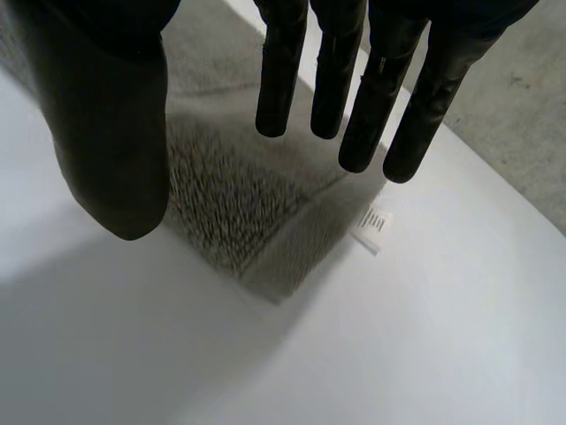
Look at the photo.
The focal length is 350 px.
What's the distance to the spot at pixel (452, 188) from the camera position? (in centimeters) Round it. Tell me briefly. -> 44 cm, roughly.
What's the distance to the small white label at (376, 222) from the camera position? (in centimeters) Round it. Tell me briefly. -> 34 cm, roughly.
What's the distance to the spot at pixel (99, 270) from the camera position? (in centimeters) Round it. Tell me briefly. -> 20 cm, roughly.
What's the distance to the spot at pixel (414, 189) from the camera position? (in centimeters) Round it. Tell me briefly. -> 40 cm, roughly.
